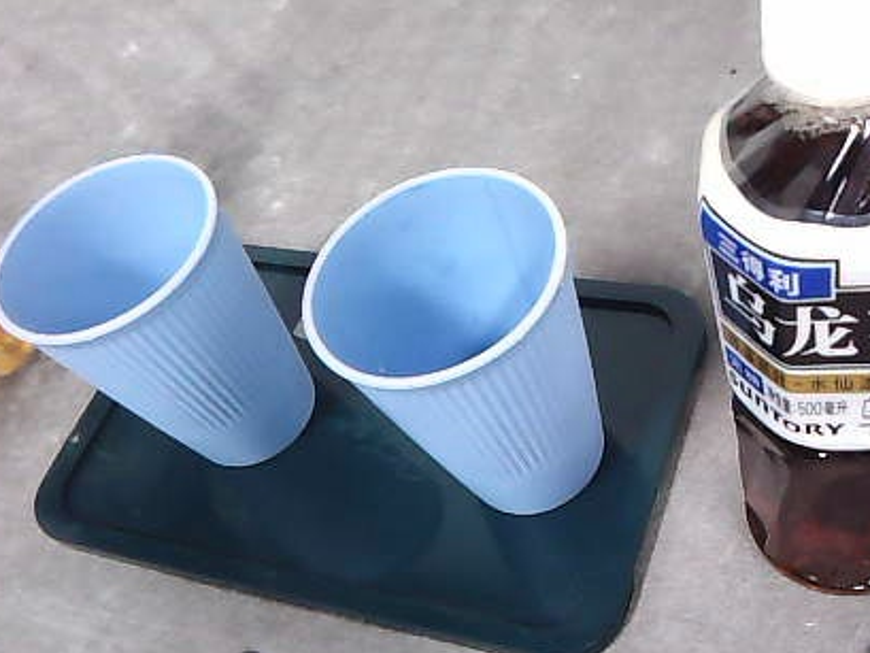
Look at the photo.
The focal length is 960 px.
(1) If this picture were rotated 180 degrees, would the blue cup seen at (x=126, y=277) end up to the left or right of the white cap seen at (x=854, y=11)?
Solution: Right.
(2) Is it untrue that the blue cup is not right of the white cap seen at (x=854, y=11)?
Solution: No.
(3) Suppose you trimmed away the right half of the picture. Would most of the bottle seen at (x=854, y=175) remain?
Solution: No.
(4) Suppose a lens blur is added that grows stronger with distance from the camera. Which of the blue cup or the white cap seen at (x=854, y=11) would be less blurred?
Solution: The white cap.
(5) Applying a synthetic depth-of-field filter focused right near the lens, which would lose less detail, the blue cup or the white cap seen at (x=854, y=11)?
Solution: The white cap.
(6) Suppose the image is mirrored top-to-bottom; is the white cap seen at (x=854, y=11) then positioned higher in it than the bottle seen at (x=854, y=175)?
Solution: No.
